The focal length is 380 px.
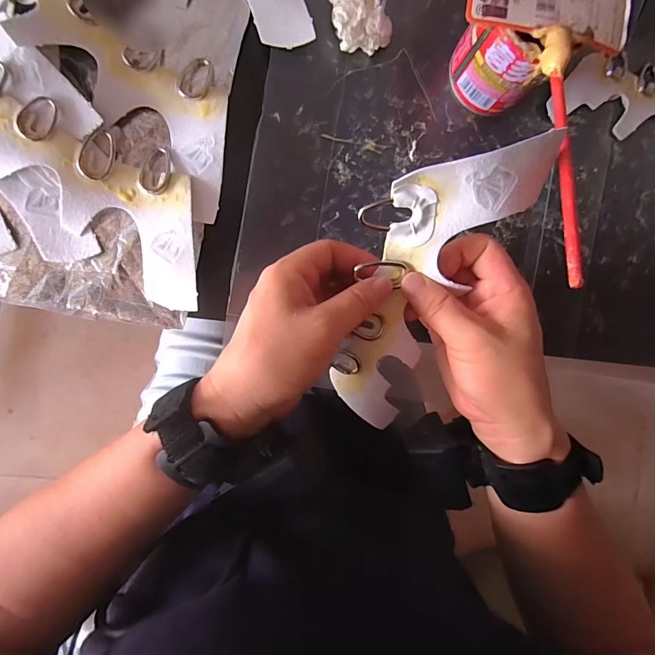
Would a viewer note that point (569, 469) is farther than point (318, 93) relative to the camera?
No

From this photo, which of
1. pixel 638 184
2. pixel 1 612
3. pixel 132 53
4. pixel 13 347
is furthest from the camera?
pixel 13 347

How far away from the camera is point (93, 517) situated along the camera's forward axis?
19.1cm

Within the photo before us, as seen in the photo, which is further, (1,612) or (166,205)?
(166,205)

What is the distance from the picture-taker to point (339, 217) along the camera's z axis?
28.2 centimetres

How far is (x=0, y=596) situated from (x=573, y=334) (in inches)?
15.73

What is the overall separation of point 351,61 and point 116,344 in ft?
3.27

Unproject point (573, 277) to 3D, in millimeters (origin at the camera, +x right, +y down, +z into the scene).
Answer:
(118, -24, 179)

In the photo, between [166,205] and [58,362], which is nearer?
[166,205]

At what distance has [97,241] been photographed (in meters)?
0.26

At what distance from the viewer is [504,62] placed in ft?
0.76

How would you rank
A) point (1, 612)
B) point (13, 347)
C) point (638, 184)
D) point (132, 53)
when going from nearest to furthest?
point (1, 612), point (132, 53), point (638, 184), point (13, 347)

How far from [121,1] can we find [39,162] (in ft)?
0.39

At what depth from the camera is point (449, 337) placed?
0.21m

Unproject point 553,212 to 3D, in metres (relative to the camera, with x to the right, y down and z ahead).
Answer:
(0.178, -0.091, 0.293)

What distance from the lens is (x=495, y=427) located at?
217 mm

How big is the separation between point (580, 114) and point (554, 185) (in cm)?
5.9

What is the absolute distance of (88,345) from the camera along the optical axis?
39.31 inches

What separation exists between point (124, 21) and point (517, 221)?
0.31m

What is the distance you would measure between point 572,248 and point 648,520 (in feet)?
4.53

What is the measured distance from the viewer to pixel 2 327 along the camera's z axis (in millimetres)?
929

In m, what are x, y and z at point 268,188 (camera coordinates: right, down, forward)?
(-0.042, -0.098, 0.267)

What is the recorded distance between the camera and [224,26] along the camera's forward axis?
0.27 metres
